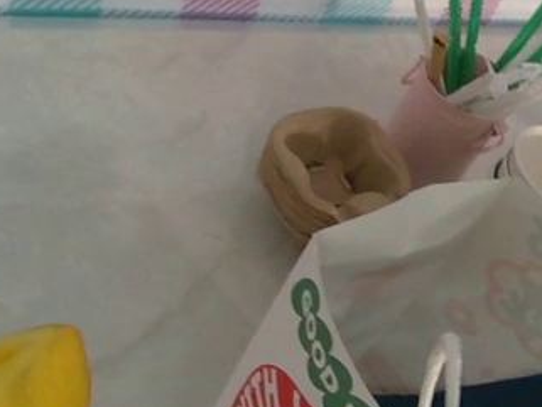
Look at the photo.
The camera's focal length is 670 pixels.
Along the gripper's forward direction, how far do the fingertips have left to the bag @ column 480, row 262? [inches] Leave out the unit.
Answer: 7.5
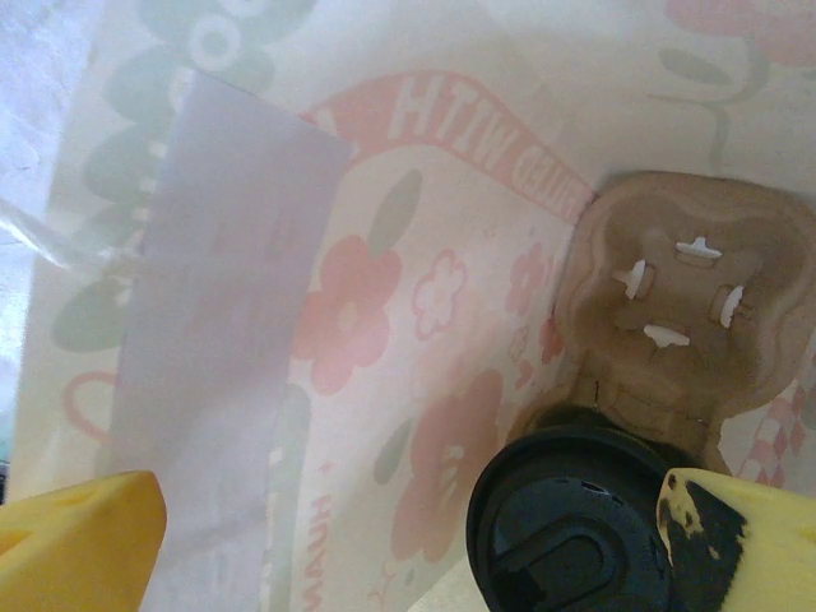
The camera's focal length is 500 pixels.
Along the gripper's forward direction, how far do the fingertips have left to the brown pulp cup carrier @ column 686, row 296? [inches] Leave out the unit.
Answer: 7.3
